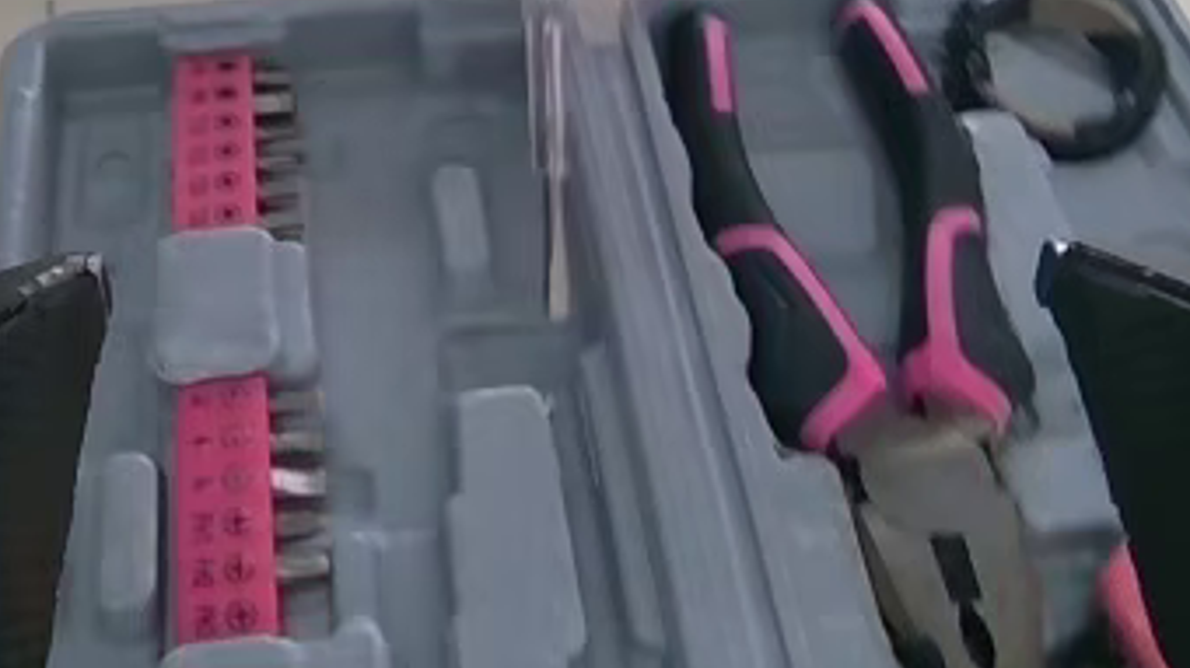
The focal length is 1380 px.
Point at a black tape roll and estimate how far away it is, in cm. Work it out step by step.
Pixel: (1079, 8)
Endpoints: (959, 8), (1154, 112)
Span in pixels = sqrt((1154 - 959)^2 + (112 - 8)^2) = 221 px
True span ≈ 4.5 cm
Distance from the camera = focal length * true span / span in pixels = 1380 * 4.5 / 221 = 28.1 cm
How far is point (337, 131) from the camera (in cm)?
28.5
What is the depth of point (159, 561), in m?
0.222
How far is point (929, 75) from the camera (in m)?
0.284
